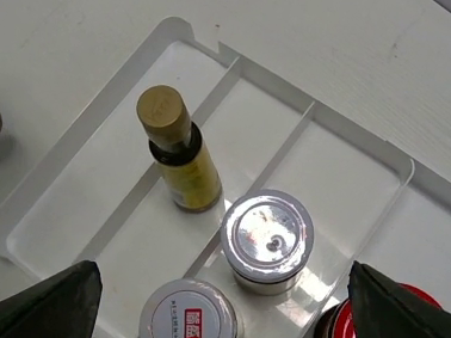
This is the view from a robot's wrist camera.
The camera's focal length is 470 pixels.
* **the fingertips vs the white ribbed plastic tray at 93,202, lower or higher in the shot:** Lower.
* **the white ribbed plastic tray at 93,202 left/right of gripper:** Left.
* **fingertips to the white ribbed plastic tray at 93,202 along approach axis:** 7.7 inches.
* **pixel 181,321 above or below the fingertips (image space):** Below.
